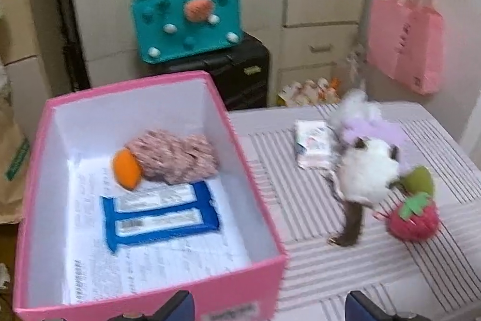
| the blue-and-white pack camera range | 38.8 cm |
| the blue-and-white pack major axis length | 12.4 cm |
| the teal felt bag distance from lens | 82.8 cm |
